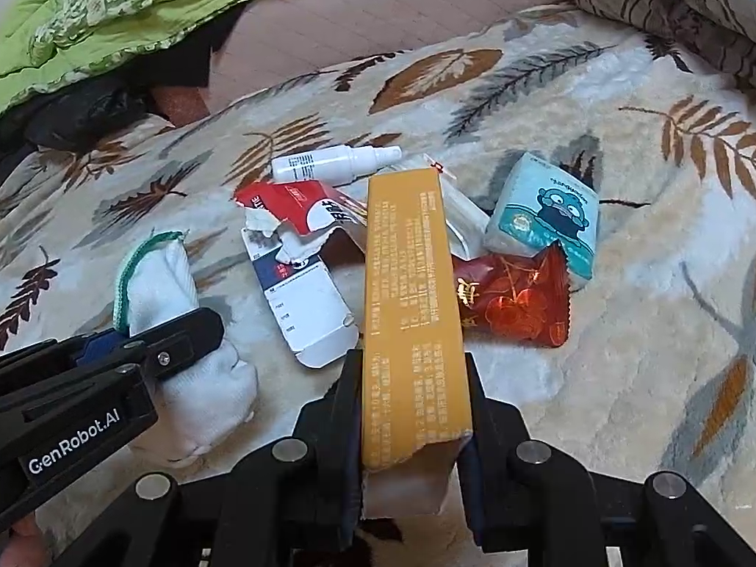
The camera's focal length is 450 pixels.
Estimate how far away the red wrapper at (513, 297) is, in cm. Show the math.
Real size ~ 4.0 cm
Edges: (508, 255), (520, 343)
Size in pixels = sqrt((520 - 508)**2 + (343 - 255)**2) = 89 px
Distance from the camera = focal length * real size / size in pixels = 450 * 4.0 / 89 = 20.2 cm
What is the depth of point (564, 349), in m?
0.19
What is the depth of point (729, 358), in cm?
15.9
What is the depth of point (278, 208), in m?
0.24
